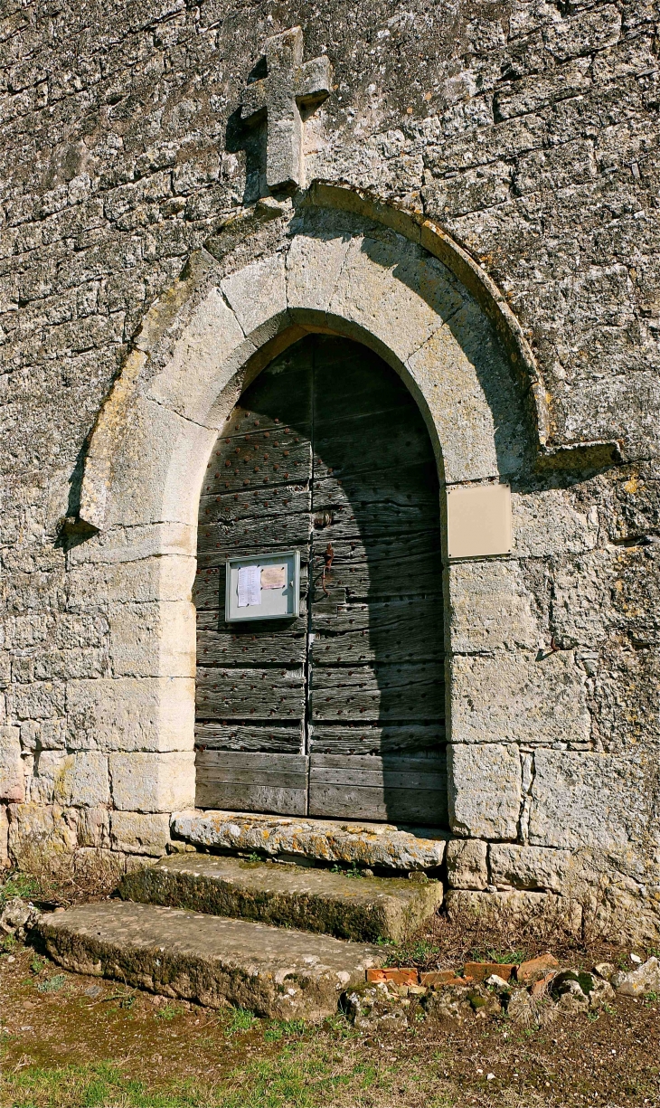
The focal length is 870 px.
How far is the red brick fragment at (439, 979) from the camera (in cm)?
301.8
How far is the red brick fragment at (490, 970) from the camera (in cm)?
302.0
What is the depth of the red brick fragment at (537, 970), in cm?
298.6
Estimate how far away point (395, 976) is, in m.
3.02
